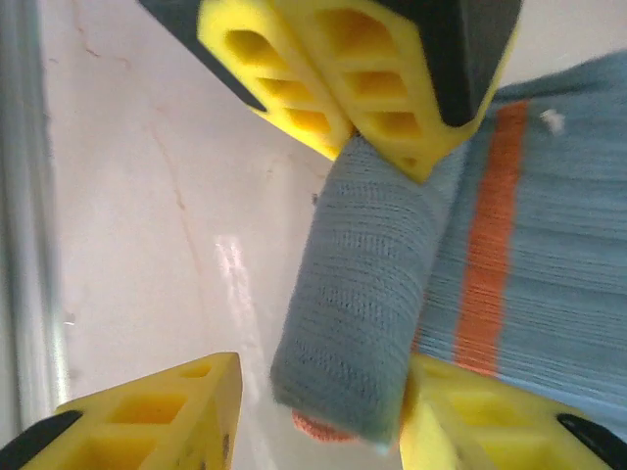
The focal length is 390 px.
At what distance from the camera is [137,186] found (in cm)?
14.3

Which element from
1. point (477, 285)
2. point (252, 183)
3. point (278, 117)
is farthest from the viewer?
point (252, 183)

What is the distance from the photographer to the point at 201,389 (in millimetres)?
72

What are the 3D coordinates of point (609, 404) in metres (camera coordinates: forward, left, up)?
(0.094, -0.074, -0.042)

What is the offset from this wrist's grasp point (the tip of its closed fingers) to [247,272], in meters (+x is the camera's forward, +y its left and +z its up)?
(0.032, 0.022, 0.021)

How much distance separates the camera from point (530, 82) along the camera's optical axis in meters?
0.11

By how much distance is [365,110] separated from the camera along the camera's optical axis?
68 mm

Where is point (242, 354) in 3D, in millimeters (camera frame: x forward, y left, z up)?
(122, 22, -38)

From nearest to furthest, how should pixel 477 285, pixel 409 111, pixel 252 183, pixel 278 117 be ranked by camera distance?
pixel 409 111 → pixel 278 117 → pixel 477 285 → pixel 252 183

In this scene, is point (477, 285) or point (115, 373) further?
point (115, 373)

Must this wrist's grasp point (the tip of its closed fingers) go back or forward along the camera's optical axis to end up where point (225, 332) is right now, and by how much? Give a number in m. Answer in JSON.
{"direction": "forward", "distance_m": 0.031}

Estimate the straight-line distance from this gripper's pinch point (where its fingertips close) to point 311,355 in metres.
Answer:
0.02

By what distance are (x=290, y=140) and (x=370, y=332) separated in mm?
77

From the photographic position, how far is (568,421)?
6.2cm

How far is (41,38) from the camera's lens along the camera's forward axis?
170mm

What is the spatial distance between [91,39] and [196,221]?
9.9cm

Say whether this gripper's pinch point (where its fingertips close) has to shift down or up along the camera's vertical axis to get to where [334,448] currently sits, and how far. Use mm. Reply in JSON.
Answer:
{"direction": "down", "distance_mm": 28}

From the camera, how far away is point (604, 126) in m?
0.11

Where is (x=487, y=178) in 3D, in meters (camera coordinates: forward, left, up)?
(0.111, -0.051, 0.016)

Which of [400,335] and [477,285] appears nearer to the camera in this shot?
[400,335]

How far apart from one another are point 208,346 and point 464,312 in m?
0.08

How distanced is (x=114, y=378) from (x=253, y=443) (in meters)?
0.06

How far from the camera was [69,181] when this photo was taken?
0.501 feet

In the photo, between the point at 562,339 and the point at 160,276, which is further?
the point at 160,276

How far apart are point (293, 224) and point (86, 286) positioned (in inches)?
3.26

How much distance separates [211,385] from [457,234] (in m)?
0.08

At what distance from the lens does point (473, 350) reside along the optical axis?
0.10m
